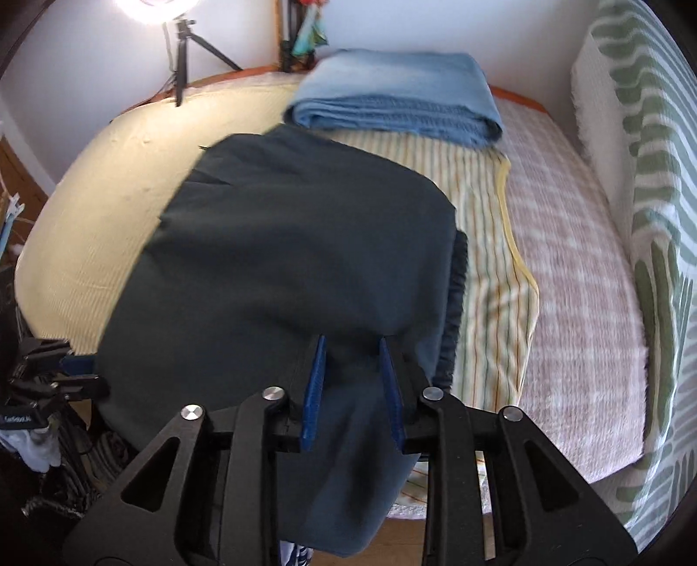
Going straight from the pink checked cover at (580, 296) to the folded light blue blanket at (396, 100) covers 273 millimetres.
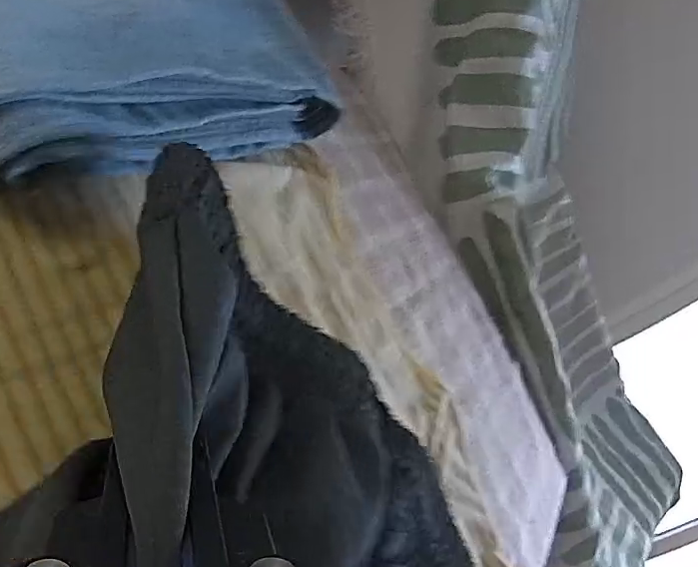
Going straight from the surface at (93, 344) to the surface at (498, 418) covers 333 millimetres.
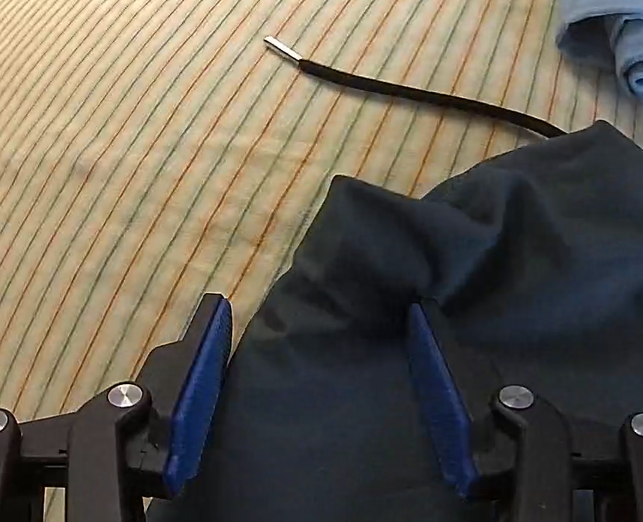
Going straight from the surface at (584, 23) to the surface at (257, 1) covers 141 millimetres.
